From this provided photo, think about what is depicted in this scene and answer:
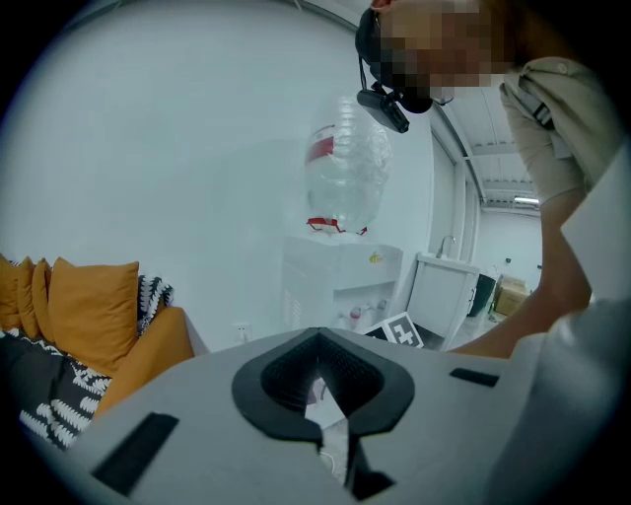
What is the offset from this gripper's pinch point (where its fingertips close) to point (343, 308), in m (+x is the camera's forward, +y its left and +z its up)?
(0.262, -0.064, -0.094)

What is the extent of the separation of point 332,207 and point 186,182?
21.00 inches

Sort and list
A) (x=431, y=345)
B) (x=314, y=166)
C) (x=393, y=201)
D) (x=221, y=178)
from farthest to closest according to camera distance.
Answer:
1. (x=431, y=345)
2. (x=393, y=201)
3. (x=221, y=178)
4. (x=314, y=166)

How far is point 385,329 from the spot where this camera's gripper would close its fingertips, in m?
0.133

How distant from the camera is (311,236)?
0.411 m

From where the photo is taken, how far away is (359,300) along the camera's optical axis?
0.388 m

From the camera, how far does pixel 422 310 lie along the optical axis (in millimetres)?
1108

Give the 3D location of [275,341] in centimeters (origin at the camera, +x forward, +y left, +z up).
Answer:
(8.4, 2.6, -5.7)

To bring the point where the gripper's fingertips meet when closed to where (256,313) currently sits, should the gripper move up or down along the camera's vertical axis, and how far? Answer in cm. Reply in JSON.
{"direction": "down", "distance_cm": 21.9}

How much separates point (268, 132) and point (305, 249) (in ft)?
1.799

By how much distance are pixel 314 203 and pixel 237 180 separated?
336 mm

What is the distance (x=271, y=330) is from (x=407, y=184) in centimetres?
133.3

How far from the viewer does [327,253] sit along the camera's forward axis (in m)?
0.295

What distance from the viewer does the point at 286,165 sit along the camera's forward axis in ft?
1.887

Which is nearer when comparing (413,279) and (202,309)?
(202,309)

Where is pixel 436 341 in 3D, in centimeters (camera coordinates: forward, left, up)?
(101.7, -110.0, -82.5)

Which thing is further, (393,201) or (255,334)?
(393,201)

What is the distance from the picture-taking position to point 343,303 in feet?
1.206

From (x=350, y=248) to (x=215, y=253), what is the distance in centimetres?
49.3

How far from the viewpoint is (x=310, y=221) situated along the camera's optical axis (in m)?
0.443

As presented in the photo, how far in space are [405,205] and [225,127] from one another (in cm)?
119.3

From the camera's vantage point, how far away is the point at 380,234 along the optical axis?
2.937 ft

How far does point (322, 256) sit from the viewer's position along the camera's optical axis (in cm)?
30.9

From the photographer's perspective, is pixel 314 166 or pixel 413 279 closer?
pixel 314 166

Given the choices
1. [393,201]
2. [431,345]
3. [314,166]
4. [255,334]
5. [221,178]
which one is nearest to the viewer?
[314,166]

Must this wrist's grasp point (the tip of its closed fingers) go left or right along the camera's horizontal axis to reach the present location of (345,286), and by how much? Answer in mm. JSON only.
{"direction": "right", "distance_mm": 57}

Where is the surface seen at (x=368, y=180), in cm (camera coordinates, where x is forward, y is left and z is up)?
(36.2, -13.9, 19.0)
